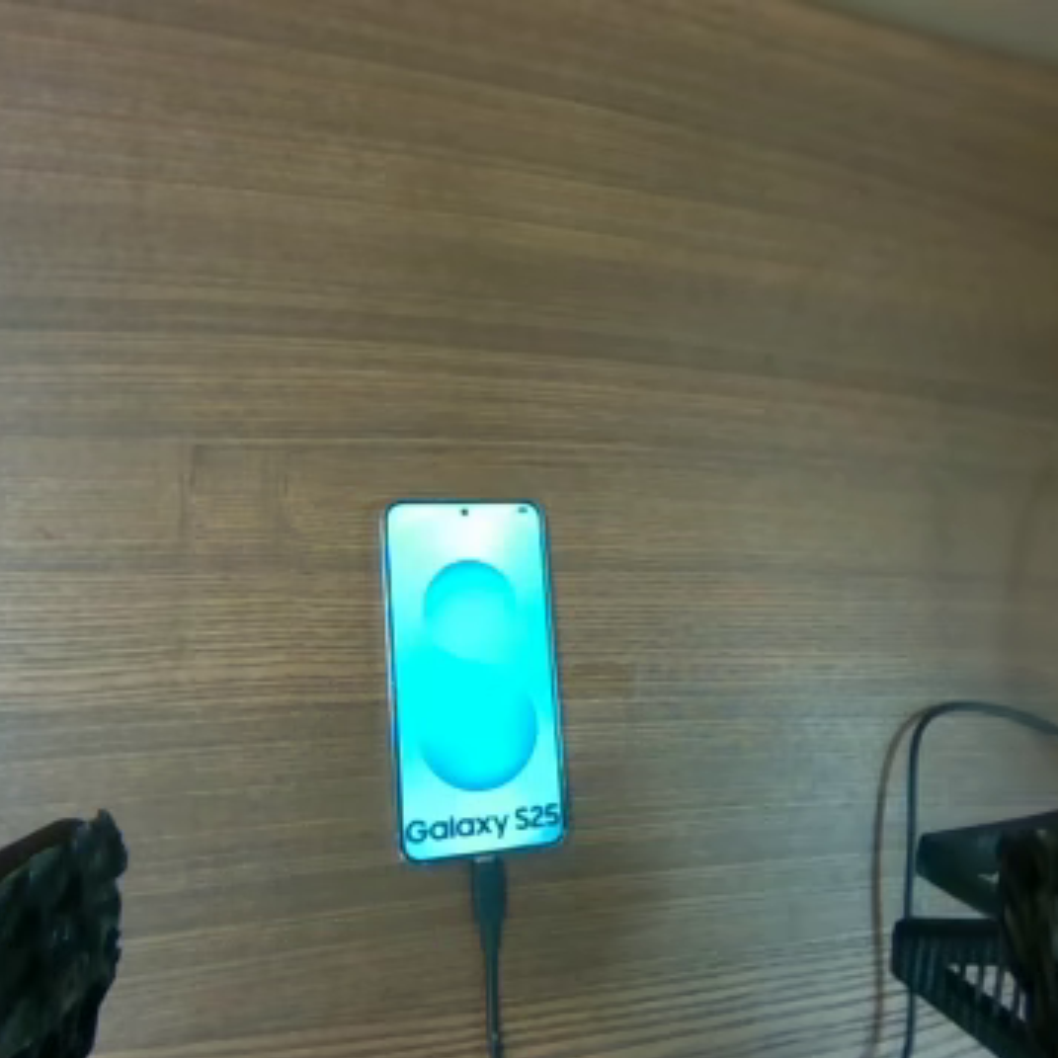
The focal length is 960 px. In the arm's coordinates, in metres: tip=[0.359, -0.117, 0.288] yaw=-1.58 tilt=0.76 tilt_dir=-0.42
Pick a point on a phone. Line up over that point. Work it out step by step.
Phone: at (466, 546)
Going straight down, the gripper lands at: (293, 784)
Offset right in the image ≈ 0.063 m
Offset up in the image ≈ 0.098 m
Image right, in the arm's axes = (cos(yaw), sin(yaw)) = (cos(-1.58), sin(-1.58)) = (-0.009, -1.000)
Image up, in the arm's axes = (-sin(yaw), cos(yaw)) = (1.000, -0.009)
Move = offset right · image right + offset up · image up = 0.063 · (-0.009, -1.000) + 0.098 · (1.000, -0.009) = (0.097, -0.064) m
Goal = tip + move = (0.359, -0.117) + (0.097, -0.064) = (0.456, -0.181) m
Distance to move = √(0.097² + (-0.064)²) = 0.116 m
Lined up before moving (within 0.02 m)? 0.116 ≥ 0.02, so no
